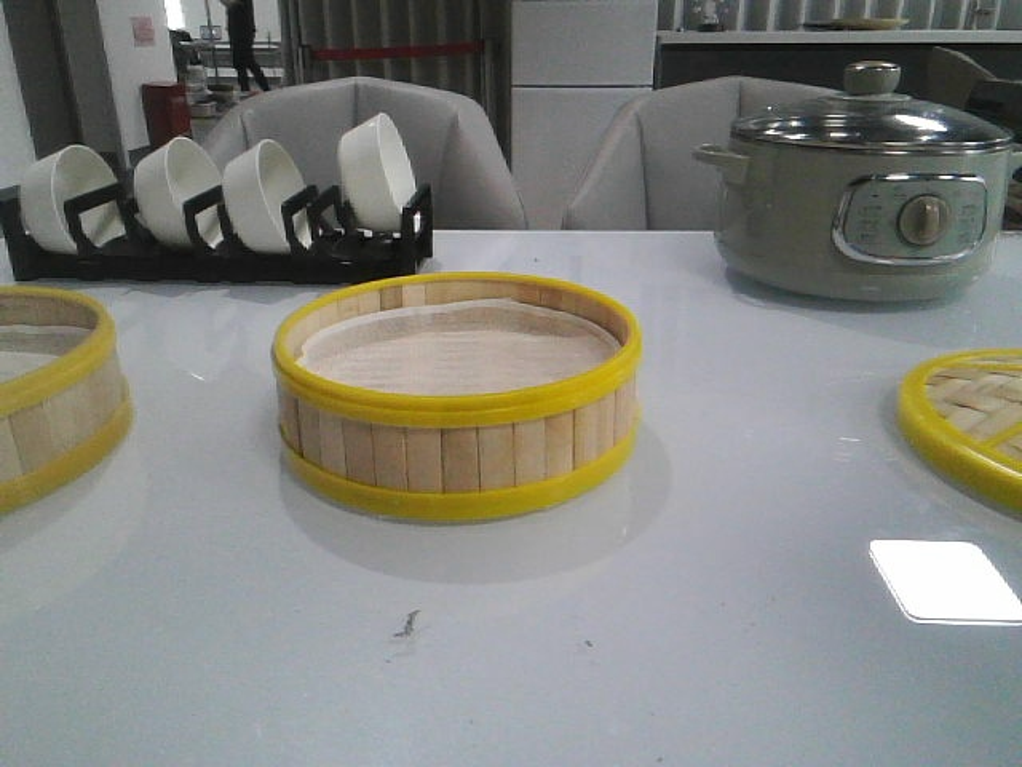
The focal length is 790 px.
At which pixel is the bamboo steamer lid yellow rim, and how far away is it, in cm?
(923, 429), 45.5 cm
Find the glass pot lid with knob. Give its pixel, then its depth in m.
(874, 111), 0.701 m
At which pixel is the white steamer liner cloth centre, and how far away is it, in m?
(430, 349), 0.543 m
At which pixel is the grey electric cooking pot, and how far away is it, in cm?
(869, 194), 63.1 cm
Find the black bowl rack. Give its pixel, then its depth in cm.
(101, 232), 85.2 cm
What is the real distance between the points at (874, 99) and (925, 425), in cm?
37.9
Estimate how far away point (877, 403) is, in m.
0.531
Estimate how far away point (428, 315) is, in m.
0.575
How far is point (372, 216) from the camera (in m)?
0.742
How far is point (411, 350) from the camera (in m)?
0.540
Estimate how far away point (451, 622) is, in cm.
34.2
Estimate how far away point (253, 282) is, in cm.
76.3
